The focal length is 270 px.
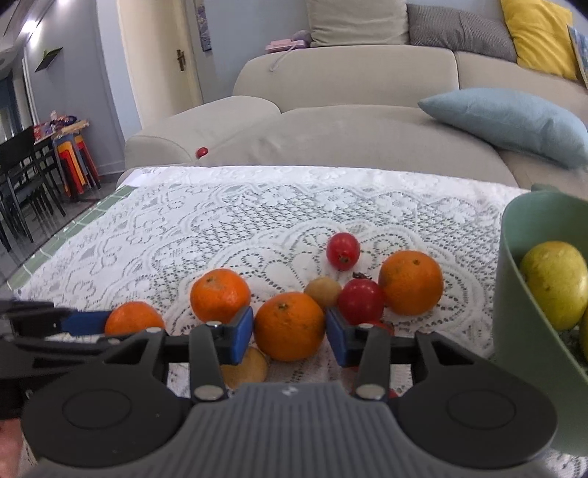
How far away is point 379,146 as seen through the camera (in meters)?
0.477

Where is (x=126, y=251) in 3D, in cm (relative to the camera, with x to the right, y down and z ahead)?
(-20.3, 0.4, 30.1)

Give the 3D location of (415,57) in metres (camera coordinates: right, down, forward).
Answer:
(0.487, -0.742, 0.802)

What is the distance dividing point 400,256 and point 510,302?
0.091 meters

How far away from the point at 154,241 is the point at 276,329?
24.7 centimetres

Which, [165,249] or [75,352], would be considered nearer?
[75,352]

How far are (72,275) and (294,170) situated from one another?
1.202 ft

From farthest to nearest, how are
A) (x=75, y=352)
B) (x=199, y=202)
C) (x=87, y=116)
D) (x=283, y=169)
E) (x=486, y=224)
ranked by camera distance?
(x=87, y=116) > (x=283, y=169) > (x=199, y=202) > (x=486, y=224) > (x=75, y=352)

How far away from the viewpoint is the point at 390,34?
0.828m

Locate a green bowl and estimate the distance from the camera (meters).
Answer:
(515, 294), 0.087 meters

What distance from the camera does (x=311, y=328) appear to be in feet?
0.442

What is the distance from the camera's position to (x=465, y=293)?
0.601ft

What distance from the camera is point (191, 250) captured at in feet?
0.936

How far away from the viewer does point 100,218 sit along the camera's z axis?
1.351 feet

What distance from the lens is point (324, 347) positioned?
168 millimetres

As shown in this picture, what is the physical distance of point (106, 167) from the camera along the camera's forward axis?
207.5cm

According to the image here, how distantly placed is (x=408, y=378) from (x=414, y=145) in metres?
0.458

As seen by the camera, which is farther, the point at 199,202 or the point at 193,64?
the point at 193,64
